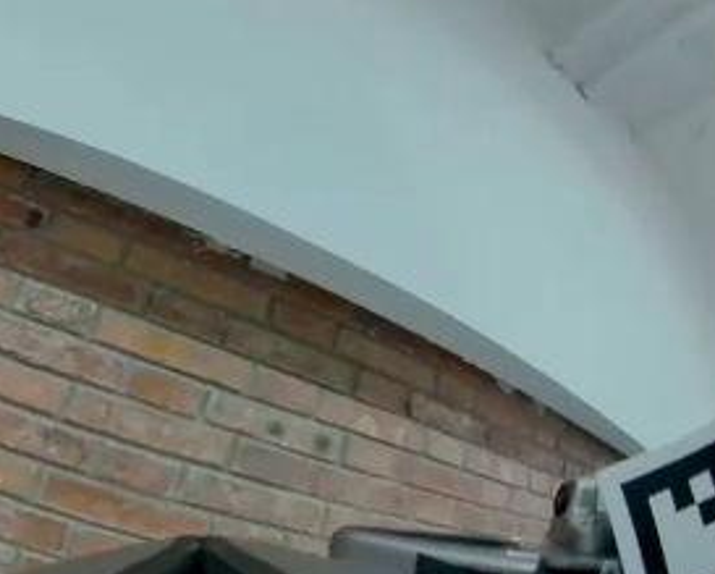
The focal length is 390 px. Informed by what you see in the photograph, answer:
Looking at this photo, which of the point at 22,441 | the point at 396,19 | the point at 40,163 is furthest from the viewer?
the point at 396,19

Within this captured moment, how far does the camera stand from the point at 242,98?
1.742ft

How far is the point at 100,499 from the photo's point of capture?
37.3 centimetres

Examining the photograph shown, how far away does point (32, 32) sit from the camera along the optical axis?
37.6cm

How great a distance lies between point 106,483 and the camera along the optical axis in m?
0.384

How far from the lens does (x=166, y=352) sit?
0.489 meters

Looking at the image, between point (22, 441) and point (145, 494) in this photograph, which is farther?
point (145, 494)

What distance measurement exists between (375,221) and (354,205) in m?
0.039

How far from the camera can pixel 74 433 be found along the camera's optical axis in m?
0.380

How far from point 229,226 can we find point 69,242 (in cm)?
22.9

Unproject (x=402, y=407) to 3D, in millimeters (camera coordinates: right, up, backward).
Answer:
(85, -210, -713)

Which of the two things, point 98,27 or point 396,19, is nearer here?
point 98,27

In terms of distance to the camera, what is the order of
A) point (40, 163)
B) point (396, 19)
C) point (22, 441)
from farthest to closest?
point (396, 19) → point (40, 163) → point (22, 441)

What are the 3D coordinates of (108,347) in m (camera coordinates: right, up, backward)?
(-0.320, -0.074, -0.443)

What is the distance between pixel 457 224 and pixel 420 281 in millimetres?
162

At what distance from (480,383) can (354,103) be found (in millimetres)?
598

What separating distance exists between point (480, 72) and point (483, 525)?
3.357ft

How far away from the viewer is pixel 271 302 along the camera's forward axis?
24.17 inches

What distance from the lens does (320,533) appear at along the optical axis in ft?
1.789

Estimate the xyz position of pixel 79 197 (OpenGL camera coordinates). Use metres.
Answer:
(-0.386, 0.146, -0.479)

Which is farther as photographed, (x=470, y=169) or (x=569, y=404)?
(x=569, y=404)

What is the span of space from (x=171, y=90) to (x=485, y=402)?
0.816m

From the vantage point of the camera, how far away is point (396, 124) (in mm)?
715
